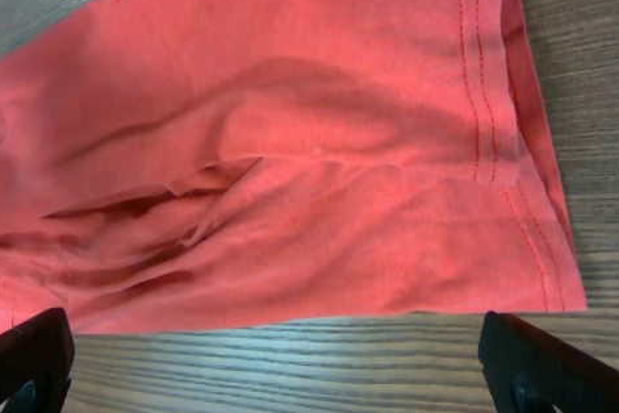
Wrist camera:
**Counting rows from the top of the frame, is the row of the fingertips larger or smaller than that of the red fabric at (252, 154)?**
larger

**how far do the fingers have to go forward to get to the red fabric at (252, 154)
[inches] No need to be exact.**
5in

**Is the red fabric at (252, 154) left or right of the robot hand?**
left

